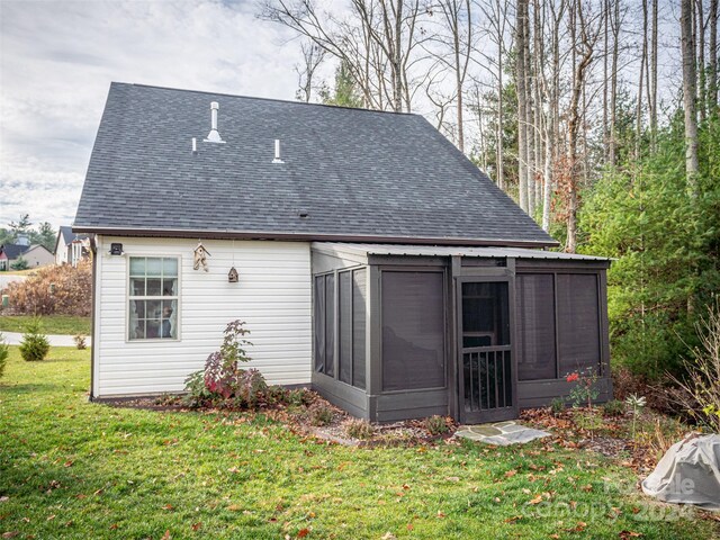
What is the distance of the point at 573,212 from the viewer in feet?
37.8

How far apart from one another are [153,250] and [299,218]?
247 cm

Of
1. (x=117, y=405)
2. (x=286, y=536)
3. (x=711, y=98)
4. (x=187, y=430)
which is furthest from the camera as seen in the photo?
(x=711, y=98)

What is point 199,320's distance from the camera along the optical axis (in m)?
8.11

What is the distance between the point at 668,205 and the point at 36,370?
13.3 m

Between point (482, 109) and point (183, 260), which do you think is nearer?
point (183, 260)

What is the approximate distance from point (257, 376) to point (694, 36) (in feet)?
50.3

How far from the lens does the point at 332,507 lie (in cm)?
395

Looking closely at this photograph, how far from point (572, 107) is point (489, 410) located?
7.33 m

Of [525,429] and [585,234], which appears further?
[585,234]

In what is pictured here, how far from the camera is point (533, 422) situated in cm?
670

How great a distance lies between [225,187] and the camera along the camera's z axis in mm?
9109

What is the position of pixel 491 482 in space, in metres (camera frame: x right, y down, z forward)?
(1.19, 1.93, 4.53)

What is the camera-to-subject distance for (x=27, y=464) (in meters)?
4.83

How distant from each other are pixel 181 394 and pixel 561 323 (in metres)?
6.01

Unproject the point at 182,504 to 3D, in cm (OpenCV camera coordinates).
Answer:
(-143, 190, 403)

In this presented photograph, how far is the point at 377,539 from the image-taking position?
346 cm

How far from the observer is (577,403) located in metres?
6.85

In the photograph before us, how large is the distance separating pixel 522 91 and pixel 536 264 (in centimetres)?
1150

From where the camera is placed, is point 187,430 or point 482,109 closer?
point 187,430

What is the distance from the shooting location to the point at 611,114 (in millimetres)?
19109

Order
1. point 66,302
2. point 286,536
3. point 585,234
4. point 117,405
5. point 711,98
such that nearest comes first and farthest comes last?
point 286,536 < point 117,405 < point 711,98 < point 585,234 < point 66,302

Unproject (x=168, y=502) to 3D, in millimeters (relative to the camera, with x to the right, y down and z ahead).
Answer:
(-1564, 1894, 4062)
